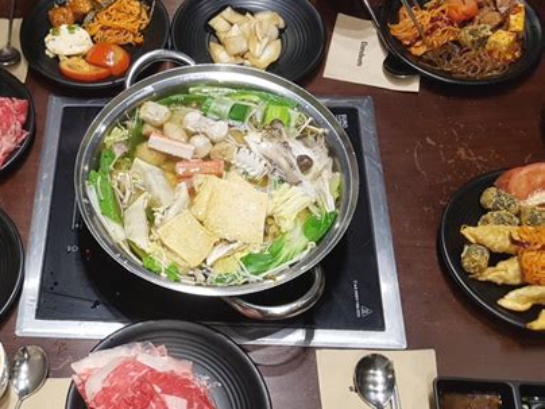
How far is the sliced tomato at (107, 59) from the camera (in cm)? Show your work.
Endpoints: (90, 48), (128, 67)
Actual size ~ 5.0 cm
Size in pixels = sqrt((128 - 90)**2 + (67 - 48)**2) = 42 px
Focal length ~ 720 px
Depth = focal length * actual size / size in pixels = 720 * 5.0 / 42 = 85.7 cm
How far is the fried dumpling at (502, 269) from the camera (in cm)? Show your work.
Endpoints: (474, 277), (519, 265)
Actual size ~ 4.5 cm
Size in pixels = sqrt((519 - 474)**2 + (277 - 265)**2) = 47 px
Depth = focal length * actual size / size in pixels = 720 * 4.5 / 47 = 68.9 cm
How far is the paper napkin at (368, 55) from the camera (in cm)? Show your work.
Endpoints: (326, 57), (419, 78)
Actual size ~ 11.7 cm
Size in pixels = sqrt((419 - 326)**2 + (78 - 57)**2) = 95 px
Depth = focal length * actual size / size in pixels = 720 * 11.7 / 95 = 88.7 cm
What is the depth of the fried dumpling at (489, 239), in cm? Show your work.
Endpoints: (460, 233), (513, 238)
Actual size ~ 5.2 cm
Size in pixels = sqrt((513 - 460)**2 + (238 - 233)**2) = 53 px
Depth = focal length * actual size / size in pixels = 720 * 5.2 / 53 = 70.6 cm
